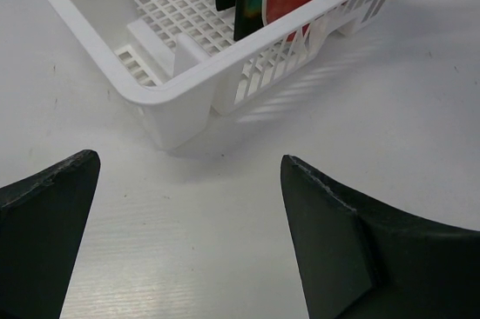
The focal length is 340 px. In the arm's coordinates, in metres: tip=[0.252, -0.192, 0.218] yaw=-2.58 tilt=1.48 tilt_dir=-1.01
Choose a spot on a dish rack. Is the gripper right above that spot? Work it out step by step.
Dish rack: pixel (118, 3)
Where the gripper would land: (183, 263)
Error right in the picture ≈ -0.087 m
Error up in the picture ≈ 0.270 m
Picture right, in the arm's axes = (cos(yaw), sin(yaw)) = (cos(-2.58), sin(-2.58)) = (-0.846, -0.533)
Picture up, in the arm's axes = (-sin(yaw), cos(yaw)) = (0.533, -0.846)
Move = error right × picture right + error up × picture up = -0.087 × (-0.846, -0.533) + 0.270 × (0.533, -0.846) = (0.218, -0.182) m
New position = tip + move = (0.252, -0.192) + (0.218, -0.182) = (0.470, -0.374) m
Distance to move = √(0.218² + (-0.182)²) = 0.284 m
Lined up (within 0.02 m)? 0.284 ≥ 0.02, so no
